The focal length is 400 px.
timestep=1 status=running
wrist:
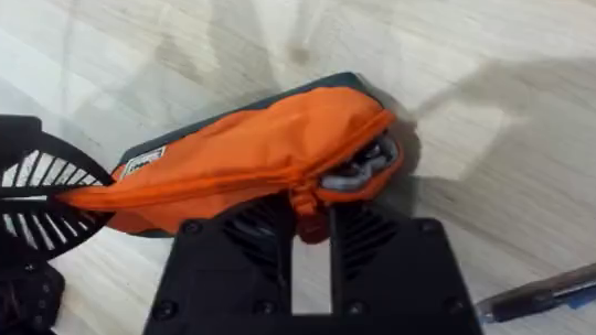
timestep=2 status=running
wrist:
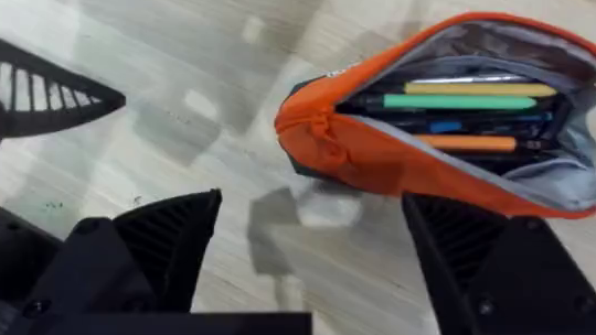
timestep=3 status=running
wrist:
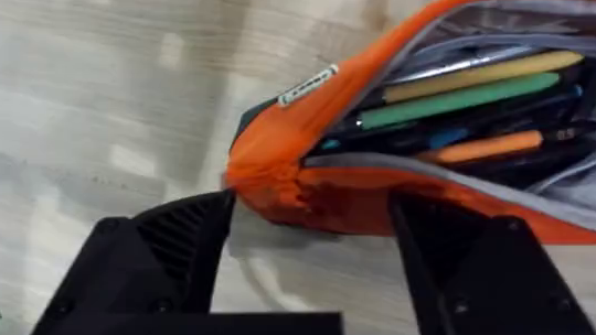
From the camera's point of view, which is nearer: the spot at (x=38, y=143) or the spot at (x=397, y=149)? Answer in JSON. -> {"estimate": "spot at (x=397, y=149)"}
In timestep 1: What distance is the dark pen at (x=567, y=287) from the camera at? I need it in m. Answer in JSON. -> {"estimate_m": 0.221}
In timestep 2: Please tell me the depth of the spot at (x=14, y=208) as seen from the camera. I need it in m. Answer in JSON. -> {"estimate_m": 0.384}
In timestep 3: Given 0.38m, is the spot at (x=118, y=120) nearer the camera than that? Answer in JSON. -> {"estimate": true}
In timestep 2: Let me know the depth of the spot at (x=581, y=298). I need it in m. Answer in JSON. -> {"estimate_m": 0.108}
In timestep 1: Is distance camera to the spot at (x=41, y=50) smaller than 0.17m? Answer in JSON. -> {"estimate": false}
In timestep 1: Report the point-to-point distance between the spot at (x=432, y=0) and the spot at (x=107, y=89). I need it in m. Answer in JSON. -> {"estimate_m": 0.267}
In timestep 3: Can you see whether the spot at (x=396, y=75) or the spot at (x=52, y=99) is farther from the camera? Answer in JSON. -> {"estimate": "spot at (x=52, y=99)"}
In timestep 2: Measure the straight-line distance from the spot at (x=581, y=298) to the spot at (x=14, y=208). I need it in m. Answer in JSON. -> {"estimate_m": 0.439}
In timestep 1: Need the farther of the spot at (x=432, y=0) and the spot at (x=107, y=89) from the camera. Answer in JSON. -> {"estimate": "spot at (x=107, y=89)"}
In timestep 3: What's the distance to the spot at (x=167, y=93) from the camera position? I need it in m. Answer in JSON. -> {"estimate_m": 0.273}
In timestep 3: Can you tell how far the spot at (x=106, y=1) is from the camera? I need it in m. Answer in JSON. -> {"estimate_m": 0.269}
